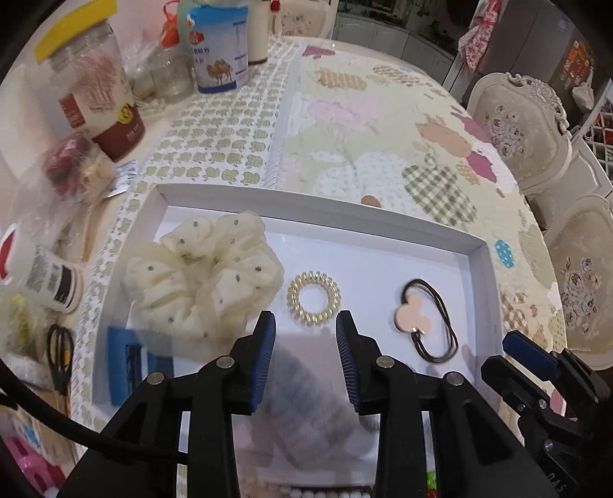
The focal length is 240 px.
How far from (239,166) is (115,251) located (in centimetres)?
16.5

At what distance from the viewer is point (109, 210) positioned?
0.206 metres

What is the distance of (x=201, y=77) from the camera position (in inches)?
11.24

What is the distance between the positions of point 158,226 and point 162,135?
17.3cm

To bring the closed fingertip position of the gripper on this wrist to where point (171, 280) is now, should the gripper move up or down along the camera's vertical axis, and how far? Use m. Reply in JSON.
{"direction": "up", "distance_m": 0.019}

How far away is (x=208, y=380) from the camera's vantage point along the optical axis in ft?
0.215

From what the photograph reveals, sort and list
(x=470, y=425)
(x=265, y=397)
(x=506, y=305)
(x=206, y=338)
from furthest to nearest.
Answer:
(x=506, y=305)
(x=206, y=338)
(x=265, y=397)
(x=470, y=425)

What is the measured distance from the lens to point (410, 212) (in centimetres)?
23.8

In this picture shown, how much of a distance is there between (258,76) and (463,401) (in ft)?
1.670

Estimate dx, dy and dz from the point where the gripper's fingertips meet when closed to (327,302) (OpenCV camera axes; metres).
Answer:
(0.017, 0.001, 0.054)

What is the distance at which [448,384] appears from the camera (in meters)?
0.060

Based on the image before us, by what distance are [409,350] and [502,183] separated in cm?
36.6

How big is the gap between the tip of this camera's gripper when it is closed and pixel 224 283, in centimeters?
5.7

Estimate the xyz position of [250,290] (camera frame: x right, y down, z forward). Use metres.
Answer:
(-0.037, 0.022, 0.153)

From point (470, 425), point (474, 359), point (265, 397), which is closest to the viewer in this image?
point (470, 425)

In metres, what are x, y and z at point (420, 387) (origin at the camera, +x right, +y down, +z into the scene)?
(0.040, 0.046, 0.067)

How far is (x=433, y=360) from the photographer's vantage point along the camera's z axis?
16.7cm

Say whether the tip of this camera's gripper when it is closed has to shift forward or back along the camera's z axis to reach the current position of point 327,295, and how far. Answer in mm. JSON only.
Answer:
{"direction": "forward", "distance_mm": 57}

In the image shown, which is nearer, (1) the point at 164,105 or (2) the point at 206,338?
(2) the point at 206,338

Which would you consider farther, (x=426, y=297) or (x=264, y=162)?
(x=264, y=162)

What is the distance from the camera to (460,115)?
0.395 metres

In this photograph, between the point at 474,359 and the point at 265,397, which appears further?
the point at 474,359

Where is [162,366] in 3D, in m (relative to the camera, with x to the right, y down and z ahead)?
(-0.102, 0.078, 0.132)

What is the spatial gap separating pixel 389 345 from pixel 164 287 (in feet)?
0.570

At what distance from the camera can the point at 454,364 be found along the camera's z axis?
0.555 ft

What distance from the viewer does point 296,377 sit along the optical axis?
12.4 centimetres

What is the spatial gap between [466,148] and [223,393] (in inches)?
18.70
